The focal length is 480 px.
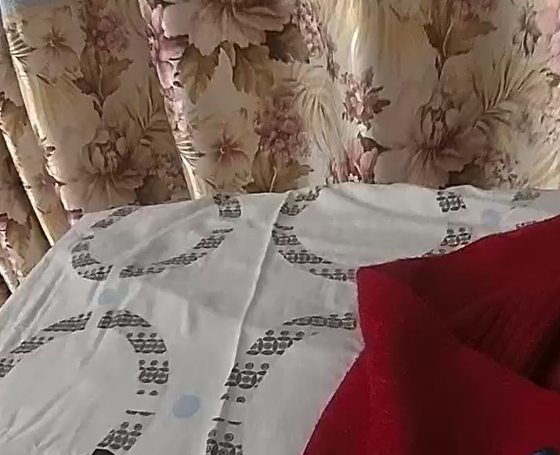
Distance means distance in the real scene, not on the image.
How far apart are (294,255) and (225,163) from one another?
29.8 cm

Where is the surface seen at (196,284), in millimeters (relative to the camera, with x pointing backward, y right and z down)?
(-355, -63, 41)

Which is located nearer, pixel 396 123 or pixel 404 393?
pixel 404 393

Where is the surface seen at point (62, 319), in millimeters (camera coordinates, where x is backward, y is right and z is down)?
(-356, -177, 67)

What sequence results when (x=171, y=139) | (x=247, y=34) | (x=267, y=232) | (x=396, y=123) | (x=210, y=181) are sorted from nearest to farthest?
1. (x=267, y=232)
2. (x=396, y=123)
3. (x=247, y=34)
4. (x=210, y=181)
5. (x=171, y=139)

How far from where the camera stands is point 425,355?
7.69 inches

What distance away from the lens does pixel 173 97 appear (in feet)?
1.91

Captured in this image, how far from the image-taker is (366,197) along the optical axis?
1.396 feet

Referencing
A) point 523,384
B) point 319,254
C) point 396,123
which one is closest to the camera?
point 523,384

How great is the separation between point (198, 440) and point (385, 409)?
0.360 ft

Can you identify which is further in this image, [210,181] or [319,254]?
[210,181]

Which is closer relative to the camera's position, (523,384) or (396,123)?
(523,384)

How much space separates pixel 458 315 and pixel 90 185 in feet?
1.80

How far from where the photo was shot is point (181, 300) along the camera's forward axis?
34.1 cm

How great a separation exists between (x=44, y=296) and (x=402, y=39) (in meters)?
0.42

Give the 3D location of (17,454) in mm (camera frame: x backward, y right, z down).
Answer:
(-241, -166, 130)

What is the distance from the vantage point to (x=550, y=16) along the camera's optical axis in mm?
409

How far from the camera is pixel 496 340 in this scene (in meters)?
0.21

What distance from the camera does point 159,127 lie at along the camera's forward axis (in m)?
0.71

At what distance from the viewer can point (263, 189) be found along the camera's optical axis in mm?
677

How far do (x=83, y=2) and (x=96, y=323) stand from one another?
0.46 m

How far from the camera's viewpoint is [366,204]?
0.42 m

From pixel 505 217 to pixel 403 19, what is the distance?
9.11 inches
